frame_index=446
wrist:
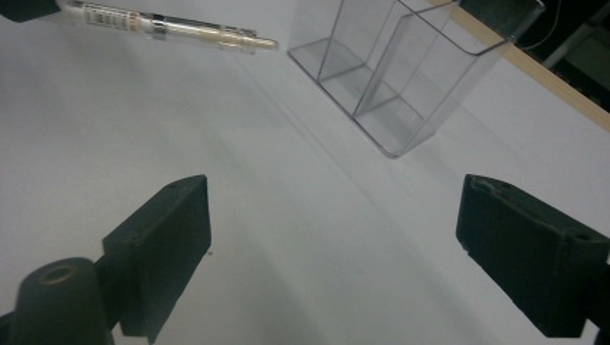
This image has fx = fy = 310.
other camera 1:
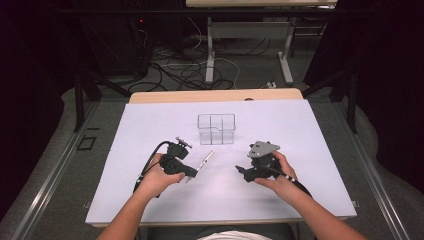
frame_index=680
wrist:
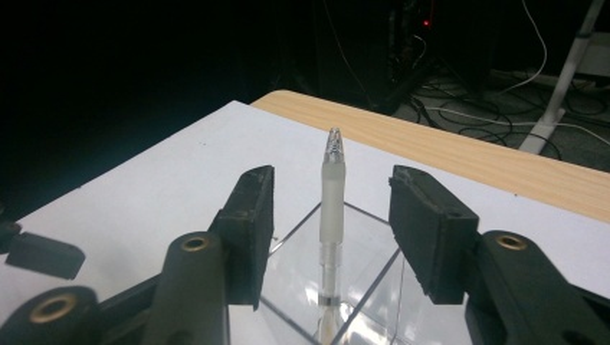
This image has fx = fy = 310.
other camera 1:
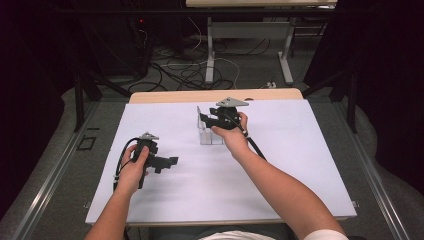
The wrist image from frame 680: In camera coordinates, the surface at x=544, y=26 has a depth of 56.7 inches.
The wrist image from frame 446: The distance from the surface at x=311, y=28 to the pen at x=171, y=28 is 4.1 inches.
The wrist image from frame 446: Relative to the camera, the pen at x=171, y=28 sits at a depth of 5.8 inches.
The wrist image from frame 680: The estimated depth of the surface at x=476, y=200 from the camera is 10.8 inches.
